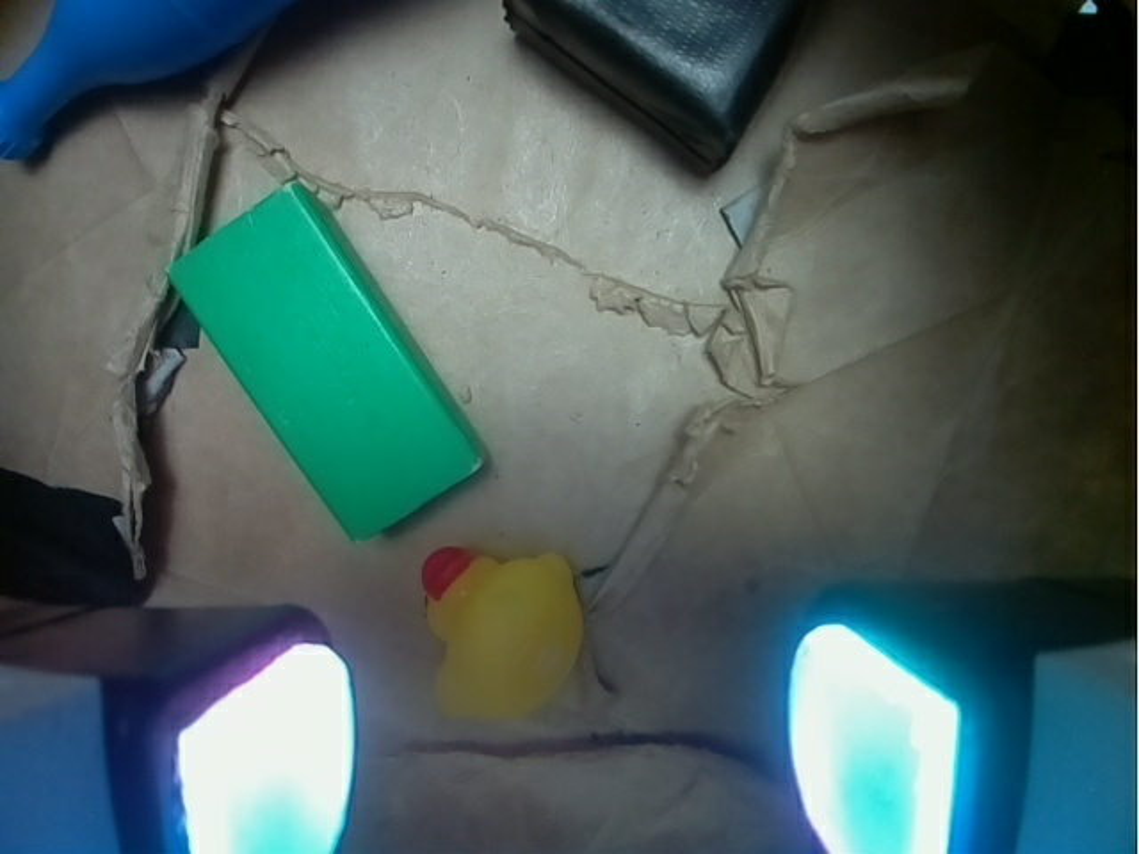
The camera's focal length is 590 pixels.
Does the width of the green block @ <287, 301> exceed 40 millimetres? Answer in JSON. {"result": false}
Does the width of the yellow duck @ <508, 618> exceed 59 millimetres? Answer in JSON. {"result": false}
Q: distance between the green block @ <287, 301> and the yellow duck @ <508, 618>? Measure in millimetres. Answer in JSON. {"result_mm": 69}
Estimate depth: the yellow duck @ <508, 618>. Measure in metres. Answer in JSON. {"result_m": 0.104}
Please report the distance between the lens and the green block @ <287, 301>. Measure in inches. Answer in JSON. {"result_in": 4.1}
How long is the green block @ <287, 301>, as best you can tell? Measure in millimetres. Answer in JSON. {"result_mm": 61}
